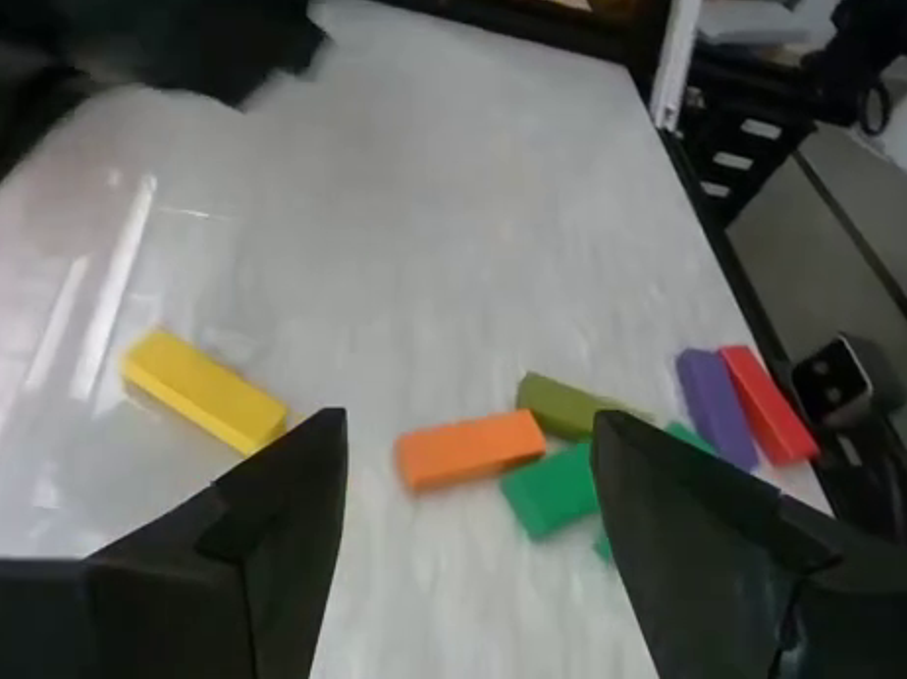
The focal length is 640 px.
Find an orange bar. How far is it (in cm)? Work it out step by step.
Position in the image: (470, 450)
Endpoints: (464, 422), (476, 476)
Size in the image = √((476 − 464)² + (476 − 422)²) = 55 px
True size ≈ 2.6 cm
Depth = focal length × true size / size in the image = 640 × 2.6 / 55 = 30.3 cm
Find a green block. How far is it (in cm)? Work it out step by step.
Position in the image: (548, 489)
Endpoints: (542, 460), (572, 521)
Size in the image = √((572 − 542)² + (521 − 460)²) = 68 px
True size ≈ 3.1 cm
Depth = focal length × true size / size in the image = 640 × 3.1 / 68 = 29.2 cm
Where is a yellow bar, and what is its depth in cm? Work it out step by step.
Position in the image: (203, 391)
Endpoints: (189, 419), (221, 368)
Size in the image = √((221 − 189)² + (419 − 368)²) = 60 px
True size ≈ 2.7 cm
Depth = focal length × true size / size in the image = 640 × 2.7 / 60 = 28.8 cm
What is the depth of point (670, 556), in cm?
7.9
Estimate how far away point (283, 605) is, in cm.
7.3
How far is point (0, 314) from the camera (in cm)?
29.9
